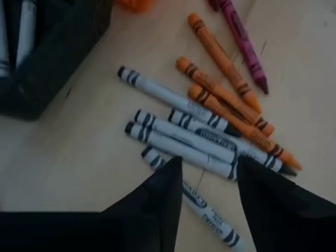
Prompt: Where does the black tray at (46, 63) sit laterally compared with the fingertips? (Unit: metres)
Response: It's 0.078 m left.

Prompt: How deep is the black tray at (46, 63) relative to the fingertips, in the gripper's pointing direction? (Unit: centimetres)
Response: 1.4 cm or so.

